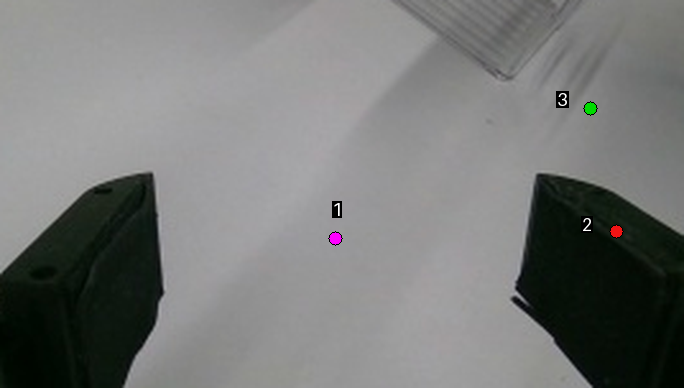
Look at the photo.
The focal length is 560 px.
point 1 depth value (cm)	24
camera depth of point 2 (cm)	9
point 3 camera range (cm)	34
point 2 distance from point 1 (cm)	16
